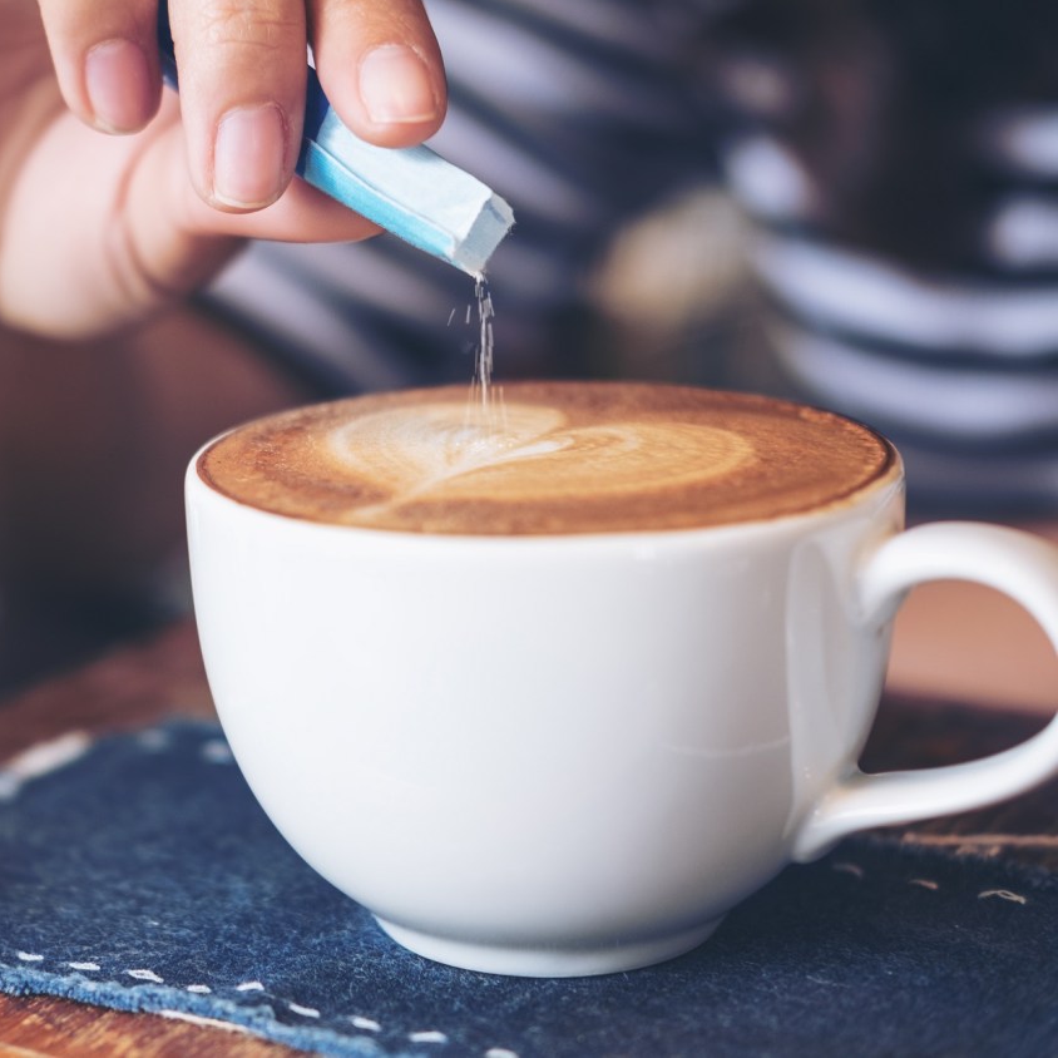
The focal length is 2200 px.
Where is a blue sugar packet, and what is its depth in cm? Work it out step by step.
Location: (386, 178)
Endpoints: (161, 36), (494, 247)
Apparent size = sqrt((494 - 161)^2 + (247 - 36)^2) = 394 px
Physical size ≈ 5.2 cm
Depth = focal length * physical size / apparent size = 2200 * 5.2 / 394 = 29.0 cm
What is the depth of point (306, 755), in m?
0.276
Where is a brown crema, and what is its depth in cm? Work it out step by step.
Location: (545, 459)
Endpoints: (202, 465), (894, 454)
Apparent size = sqrt((894 - 202)^2 + (465 - 454)^2) = 692 px
Physical size ≈ 9.0 cm
Depth = focal length * physical size / apparent size = 2200 * 9.0 / 692 = 28.6 cm
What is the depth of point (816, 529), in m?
0.262
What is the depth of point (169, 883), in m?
0.308
